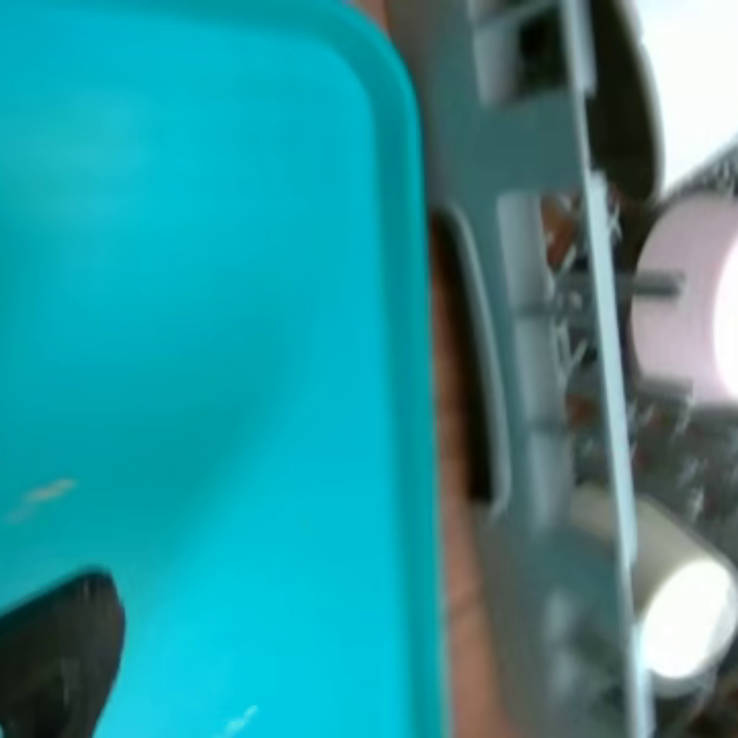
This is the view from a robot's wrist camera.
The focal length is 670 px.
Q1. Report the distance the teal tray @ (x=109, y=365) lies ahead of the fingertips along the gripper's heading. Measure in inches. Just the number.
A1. 5.7

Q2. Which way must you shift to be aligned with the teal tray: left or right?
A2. left

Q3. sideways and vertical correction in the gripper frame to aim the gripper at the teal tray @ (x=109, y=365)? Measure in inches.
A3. left by 4.7, down by 1.3

